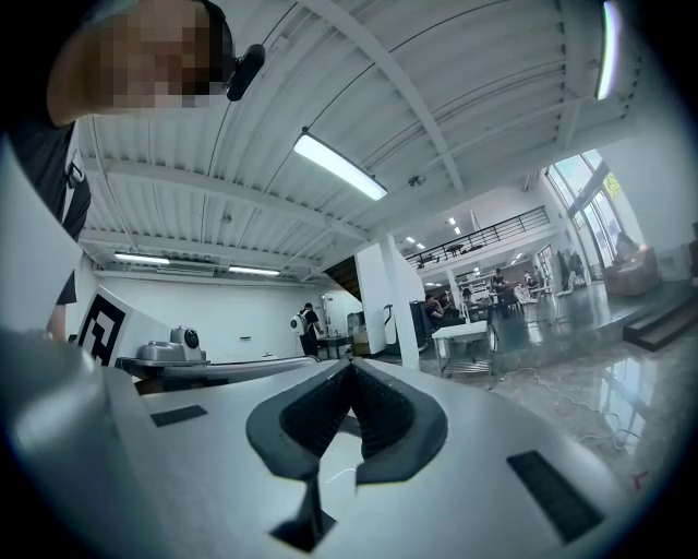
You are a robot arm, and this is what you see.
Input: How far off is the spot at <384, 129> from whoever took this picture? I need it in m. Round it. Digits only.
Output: 1.3
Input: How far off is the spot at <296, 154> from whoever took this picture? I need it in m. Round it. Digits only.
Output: 1.4
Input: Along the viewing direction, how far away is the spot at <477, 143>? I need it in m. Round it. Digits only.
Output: 1.4
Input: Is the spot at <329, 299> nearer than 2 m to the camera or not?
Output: no
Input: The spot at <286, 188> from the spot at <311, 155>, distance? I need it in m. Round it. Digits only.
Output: 0.8
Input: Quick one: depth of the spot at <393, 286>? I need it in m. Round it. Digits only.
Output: 2.8
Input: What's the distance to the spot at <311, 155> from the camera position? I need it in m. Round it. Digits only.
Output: 1.2
